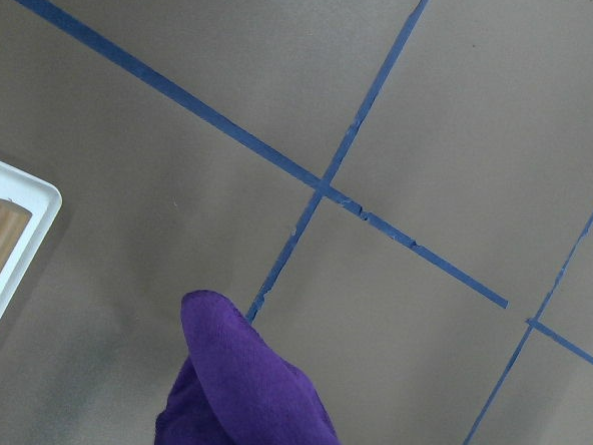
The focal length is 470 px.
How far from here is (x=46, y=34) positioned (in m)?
0.278

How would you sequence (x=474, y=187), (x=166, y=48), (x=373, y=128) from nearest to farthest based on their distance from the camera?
(x=166, y=48) → (x=373, y=128) → (x=474, y=187)

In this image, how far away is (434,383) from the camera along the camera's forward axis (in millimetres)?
547

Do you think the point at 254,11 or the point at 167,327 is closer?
the point at 254,11

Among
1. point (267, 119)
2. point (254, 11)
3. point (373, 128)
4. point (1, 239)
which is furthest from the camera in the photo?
point (373, 128)

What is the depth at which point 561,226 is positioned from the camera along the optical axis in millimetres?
587

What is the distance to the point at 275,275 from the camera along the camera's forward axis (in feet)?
1.316

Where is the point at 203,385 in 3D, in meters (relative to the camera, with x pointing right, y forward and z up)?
(-0.048, 0.242, -0.085)

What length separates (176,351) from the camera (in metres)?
0.374

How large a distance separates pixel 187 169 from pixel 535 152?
15.59 inches

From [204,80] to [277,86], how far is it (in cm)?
5.8

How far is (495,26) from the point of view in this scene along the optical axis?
0.447 metres

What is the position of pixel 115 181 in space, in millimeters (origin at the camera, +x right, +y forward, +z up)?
(-123, 319, 28)

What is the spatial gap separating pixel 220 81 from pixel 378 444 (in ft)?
1.404

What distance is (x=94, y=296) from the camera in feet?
1.087

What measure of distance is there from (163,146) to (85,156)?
5.1cm

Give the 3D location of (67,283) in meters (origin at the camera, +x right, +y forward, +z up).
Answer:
(-0.158, 0.321, -0.042)

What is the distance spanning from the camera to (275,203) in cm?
38.3

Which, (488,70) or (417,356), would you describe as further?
(417,356)

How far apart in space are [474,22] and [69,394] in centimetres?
46.5

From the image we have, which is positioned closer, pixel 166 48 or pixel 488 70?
pixel 166 48

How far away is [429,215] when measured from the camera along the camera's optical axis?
0.471 metres

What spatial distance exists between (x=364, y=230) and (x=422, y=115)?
0.118 metres
